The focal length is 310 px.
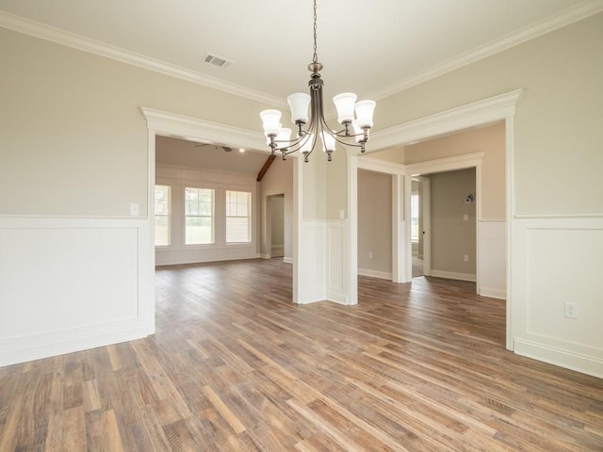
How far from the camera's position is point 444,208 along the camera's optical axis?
682cm

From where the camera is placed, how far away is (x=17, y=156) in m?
2.61

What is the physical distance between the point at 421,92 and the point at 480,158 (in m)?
2.35

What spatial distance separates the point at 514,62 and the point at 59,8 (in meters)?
3.93

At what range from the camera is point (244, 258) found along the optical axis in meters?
10.1

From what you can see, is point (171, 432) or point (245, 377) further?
point (245, 377)

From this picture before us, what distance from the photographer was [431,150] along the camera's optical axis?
19.2ft

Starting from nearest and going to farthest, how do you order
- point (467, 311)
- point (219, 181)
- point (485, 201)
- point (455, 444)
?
point (455, 444), point (467, 311), point (485, 201), point (219, 181)

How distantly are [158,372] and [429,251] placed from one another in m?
6.06

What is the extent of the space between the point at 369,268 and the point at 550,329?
4.23 meters

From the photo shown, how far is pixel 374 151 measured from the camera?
159 inches

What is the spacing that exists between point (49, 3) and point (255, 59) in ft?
5.62

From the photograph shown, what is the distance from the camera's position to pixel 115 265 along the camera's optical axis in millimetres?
3045

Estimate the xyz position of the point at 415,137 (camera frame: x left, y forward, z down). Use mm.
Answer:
(-1320, 3562, -1024)

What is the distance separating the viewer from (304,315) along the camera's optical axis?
3857 mm

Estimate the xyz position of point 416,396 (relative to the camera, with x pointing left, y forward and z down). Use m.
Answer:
(-0.77, 2.04, 1.14)

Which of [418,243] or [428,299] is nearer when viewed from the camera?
[428,299]

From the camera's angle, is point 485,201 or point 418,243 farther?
point 418,243

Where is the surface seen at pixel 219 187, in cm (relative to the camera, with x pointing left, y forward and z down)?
(257, 955, -119)

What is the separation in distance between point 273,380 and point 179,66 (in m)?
3.30

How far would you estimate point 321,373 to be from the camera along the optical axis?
2365mm

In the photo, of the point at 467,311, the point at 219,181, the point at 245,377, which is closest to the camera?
the point at 245,377

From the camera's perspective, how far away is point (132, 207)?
314 cm
